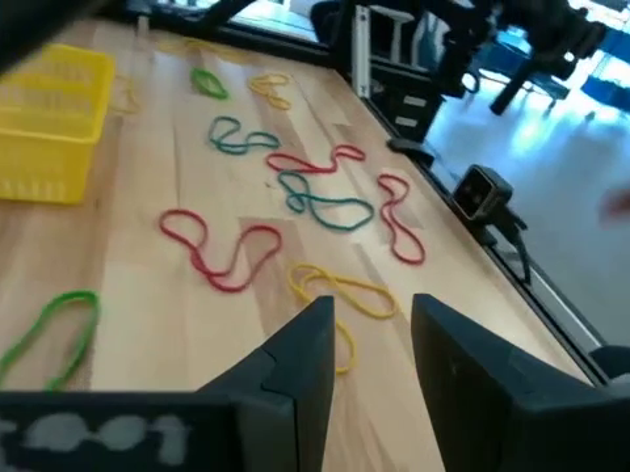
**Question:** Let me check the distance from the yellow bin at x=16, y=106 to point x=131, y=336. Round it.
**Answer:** about 26 centimeters

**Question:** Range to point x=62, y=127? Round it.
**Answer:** about 36 centimeters

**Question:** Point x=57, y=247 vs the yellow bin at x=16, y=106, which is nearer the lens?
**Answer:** point x=57, y=247

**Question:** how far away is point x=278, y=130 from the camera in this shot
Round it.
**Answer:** about 48 centimeters

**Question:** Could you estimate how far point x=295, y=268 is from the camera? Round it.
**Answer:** about 31 centimeters

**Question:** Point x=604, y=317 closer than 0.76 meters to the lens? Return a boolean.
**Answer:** false

